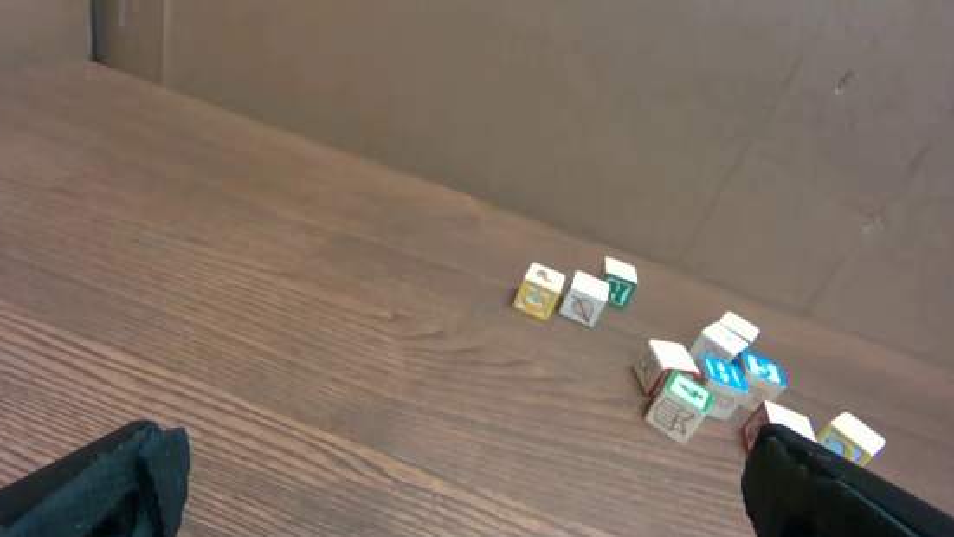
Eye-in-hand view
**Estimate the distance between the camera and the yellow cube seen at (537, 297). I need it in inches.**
17.8

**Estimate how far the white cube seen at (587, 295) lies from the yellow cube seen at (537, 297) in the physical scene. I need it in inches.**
1.6

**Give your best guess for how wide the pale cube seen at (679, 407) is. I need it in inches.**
1.2

